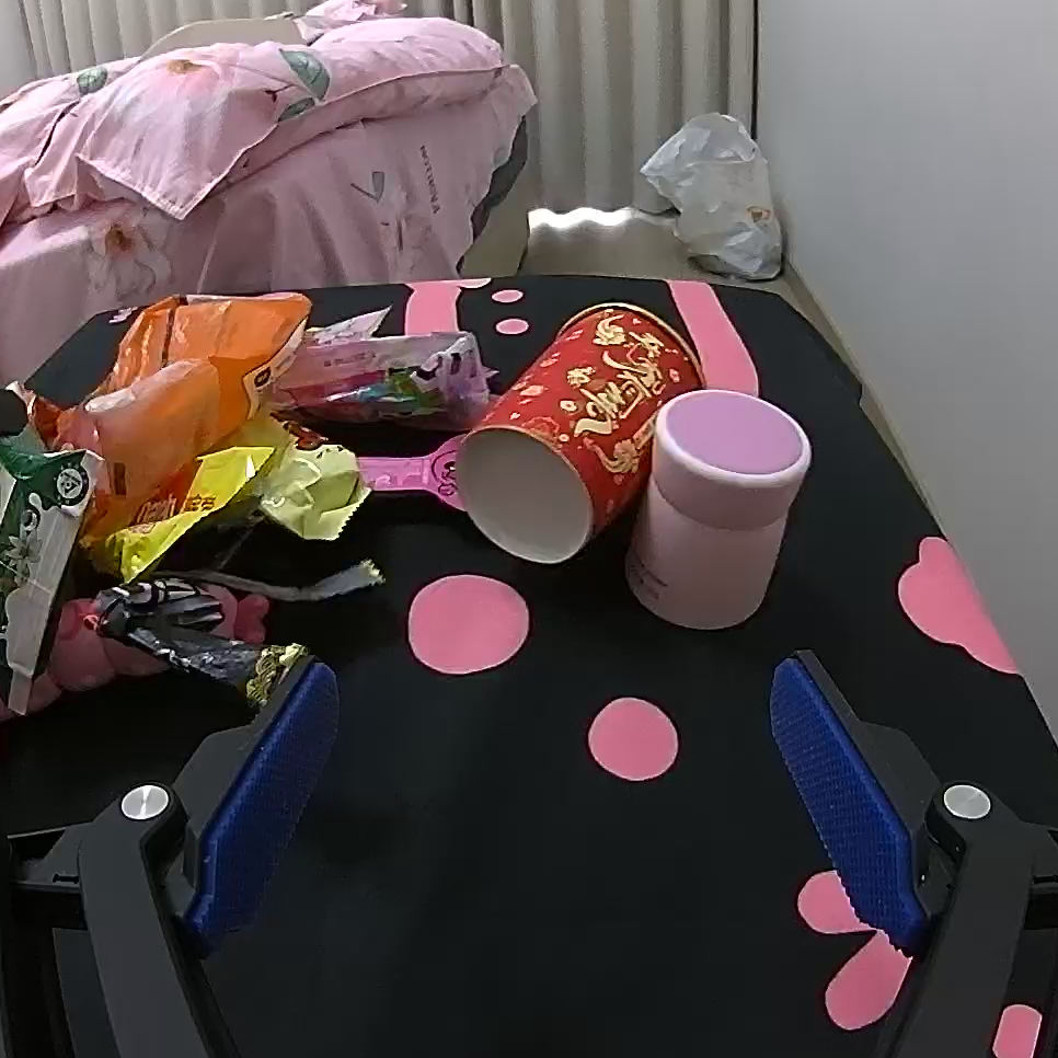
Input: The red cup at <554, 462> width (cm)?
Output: 5.2 centimeters
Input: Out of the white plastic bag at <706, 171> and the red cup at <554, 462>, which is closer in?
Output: the red cup
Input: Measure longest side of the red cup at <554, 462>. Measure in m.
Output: 0.102 meters
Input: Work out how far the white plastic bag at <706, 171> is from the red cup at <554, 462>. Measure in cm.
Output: 165.1 centimeters
